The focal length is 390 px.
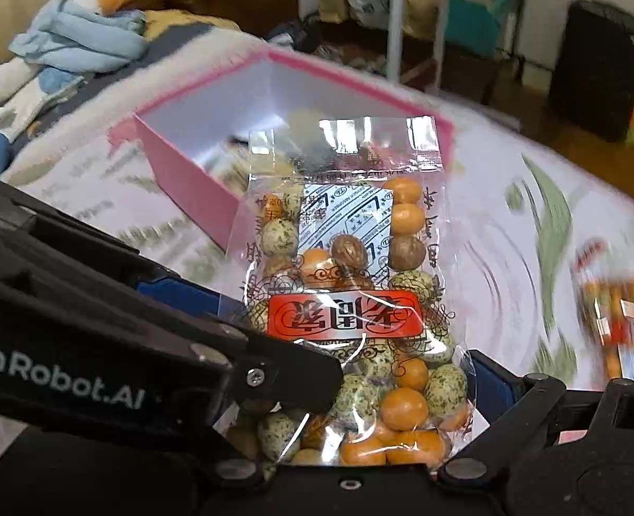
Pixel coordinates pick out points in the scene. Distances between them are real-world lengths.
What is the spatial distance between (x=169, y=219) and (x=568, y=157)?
1328 mm

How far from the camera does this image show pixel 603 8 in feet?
2.933

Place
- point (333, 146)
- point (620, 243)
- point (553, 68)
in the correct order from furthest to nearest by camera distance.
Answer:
point (553, 68) → point (620, 243) → point (333, 146)

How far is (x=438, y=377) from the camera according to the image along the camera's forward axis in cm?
11.8

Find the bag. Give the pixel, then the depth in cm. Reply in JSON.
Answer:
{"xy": [344, 317], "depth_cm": 13.2}

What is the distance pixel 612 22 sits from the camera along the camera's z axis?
2.891 ft

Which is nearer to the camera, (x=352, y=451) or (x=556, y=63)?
(x=352, y=451)

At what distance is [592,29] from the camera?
959 mm

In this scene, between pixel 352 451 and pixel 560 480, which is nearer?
pixel 560 480

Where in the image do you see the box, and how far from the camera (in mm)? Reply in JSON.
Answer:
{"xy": [188, 168], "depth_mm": 330}

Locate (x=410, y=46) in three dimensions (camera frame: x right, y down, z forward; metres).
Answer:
(0.363, -0.864, 1.395)

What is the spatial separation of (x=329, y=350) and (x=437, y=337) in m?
0.036

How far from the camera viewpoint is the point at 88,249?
0.415 ft

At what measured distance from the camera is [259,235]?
0.161 m

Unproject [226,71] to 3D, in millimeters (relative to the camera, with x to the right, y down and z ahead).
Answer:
(-119, -236, 448)

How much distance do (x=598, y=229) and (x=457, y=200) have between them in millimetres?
180

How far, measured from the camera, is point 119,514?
4.2cm

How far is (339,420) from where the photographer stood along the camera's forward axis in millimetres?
114

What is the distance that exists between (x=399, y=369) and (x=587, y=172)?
1.391 metres
